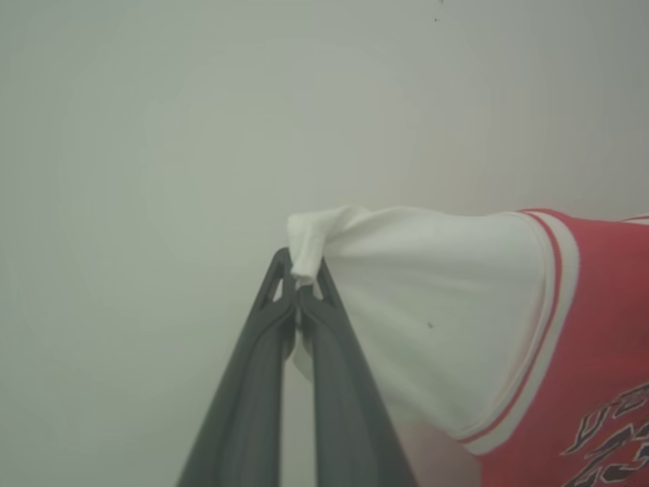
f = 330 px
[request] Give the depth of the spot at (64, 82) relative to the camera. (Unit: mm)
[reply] Roughly 257 millimetres from the viewpoint.
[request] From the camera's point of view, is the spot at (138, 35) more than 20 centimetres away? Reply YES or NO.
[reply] YES
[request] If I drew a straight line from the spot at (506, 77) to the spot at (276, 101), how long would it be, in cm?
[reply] It's about 23.9 centimetres.
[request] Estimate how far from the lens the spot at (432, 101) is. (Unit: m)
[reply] It's roughly 0.327 metres from the lens.
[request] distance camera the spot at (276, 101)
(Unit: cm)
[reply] 29.7 centimetres from the camera.
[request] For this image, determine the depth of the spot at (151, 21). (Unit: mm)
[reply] Looks like 262 millimetres.
